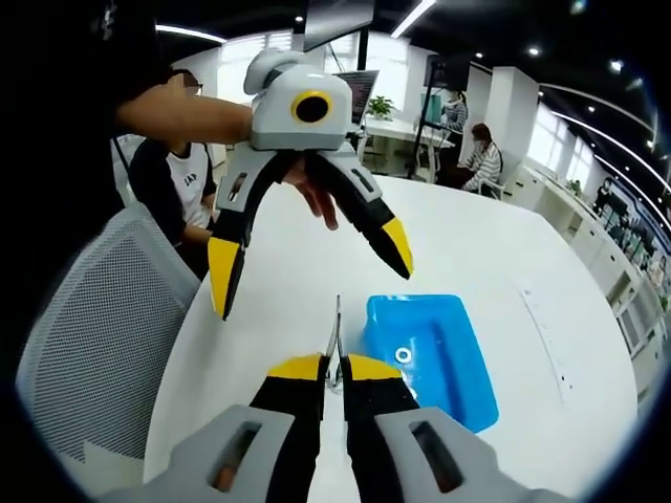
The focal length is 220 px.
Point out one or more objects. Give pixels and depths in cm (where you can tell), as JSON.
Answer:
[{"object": "person", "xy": [194, 173], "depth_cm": 63.8}, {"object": "tweezers", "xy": [336, 333]}, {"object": "container", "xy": [446, 372], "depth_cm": 21.9}]

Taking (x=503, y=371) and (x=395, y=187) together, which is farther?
(x=395, y=187)

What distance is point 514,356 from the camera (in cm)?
22.9

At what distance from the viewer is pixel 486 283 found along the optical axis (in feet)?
1.132

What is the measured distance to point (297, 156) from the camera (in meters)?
0.180

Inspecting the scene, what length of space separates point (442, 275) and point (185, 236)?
752 mm

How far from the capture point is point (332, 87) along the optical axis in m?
0.120

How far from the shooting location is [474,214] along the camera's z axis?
561 mm

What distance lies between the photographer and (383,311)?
0.251 meters

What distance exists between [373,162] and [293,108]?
3.095m

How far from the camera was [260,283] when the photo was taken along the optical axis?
306mm

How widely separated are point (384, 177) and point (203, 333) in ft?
2.146

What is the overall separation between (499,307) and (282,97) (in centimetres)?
41.6

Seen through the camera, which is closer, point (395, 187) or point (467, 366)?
point (467, 366)

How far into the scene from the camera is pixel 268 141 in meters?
0.146

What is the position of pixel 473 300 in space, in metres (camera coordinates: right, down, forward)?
(0.225, 0.073, 0.313)

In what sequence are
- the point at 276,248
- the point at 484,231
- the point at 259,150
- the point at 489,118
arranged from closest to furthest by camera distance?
the point at 259,150 → the point at 276,248 → the point at 484,231 → the point at 489,118

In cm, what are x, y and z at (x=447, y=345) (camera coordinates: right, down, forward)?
(14.1, 11.5, 24.4)
